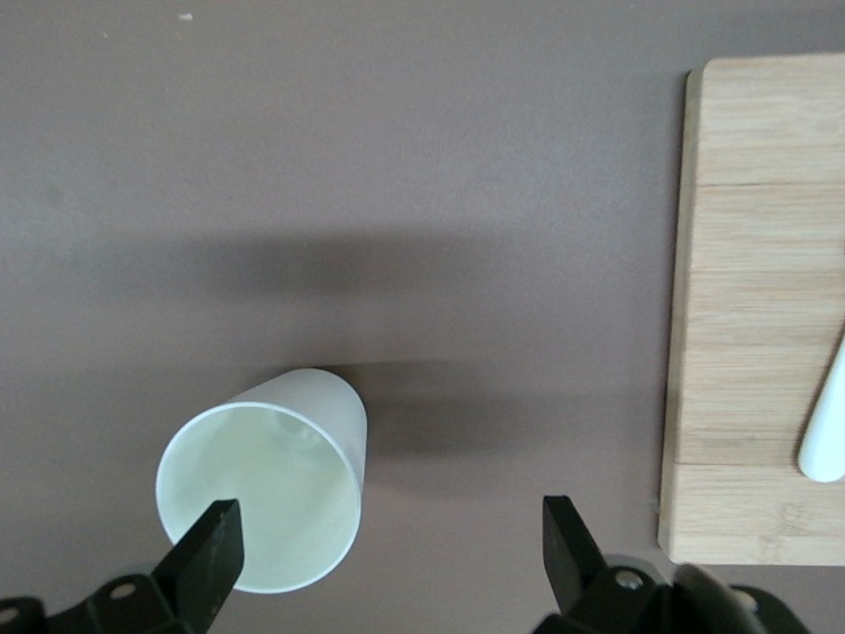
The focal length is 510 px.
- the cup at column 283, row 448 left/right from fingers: Left by 6.1 centimeters
